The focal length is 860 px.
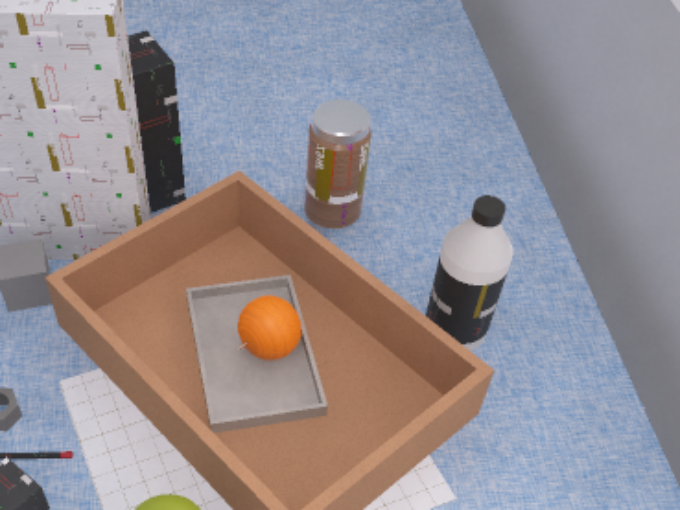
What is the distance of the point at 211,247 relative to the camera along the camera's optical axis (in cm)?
101.7

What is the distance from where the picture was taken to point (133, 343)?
908mm

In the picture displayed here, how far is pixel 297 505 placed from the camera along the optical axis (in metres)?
0.788

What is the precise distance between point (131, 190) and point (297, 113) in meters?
0.357

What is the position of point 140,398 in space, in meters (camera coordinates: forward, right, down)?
(0.827, -0.196, 0.141)

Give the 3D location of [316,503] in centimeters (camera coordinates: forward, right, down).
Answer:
(71.3, -2.0, 21.1)

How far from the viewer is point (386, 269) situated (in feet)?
3.335

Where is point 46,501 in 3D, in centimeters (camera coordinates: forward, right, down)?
(75.7, -27.0, 22.6)

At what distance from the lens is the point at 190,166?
1120mm

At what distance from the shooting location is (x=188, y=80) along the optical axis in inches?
49.20

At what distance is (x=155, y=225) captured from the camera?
36.74 inches

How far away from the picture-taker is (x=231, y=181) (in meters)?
0.992

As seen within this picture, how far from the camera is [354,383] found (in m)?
0.893
